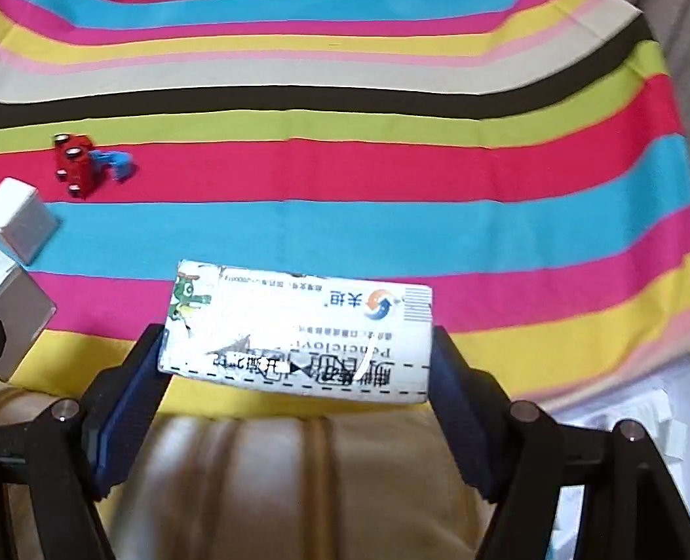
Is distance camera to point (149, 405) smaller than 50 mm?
No
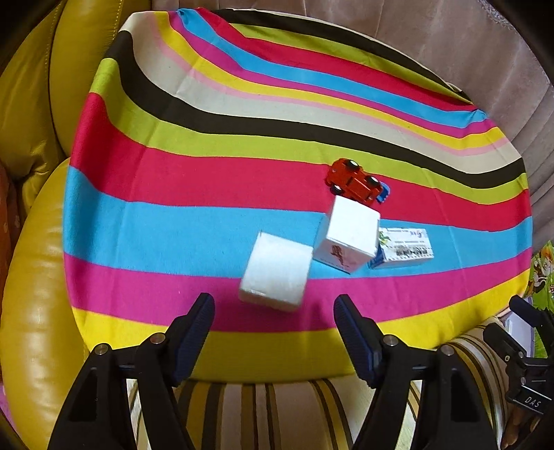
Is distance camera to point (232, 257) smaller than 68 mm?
No
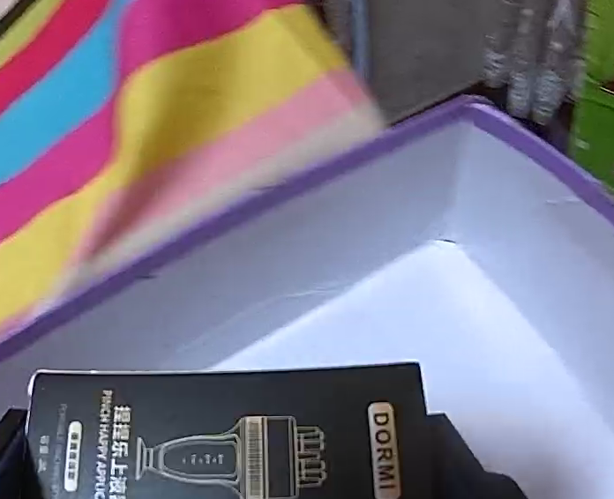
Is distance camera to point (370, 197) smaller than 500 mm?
Yes
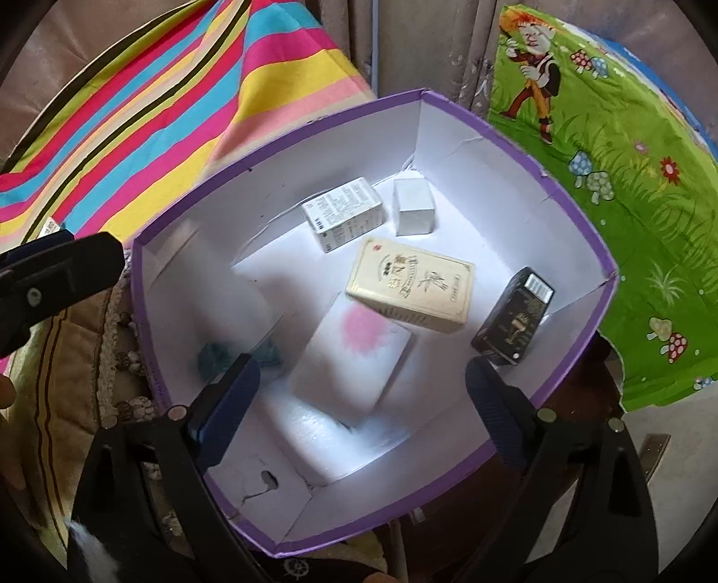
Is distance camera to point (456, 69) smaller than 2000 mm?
Yes
